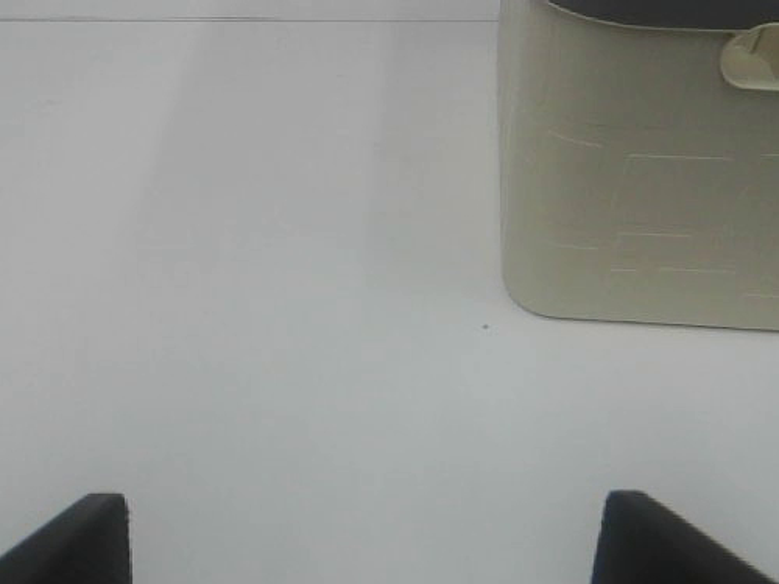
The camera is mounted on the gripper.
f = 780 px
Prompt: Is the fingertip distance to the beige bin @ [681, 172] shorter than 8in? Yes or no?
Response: No

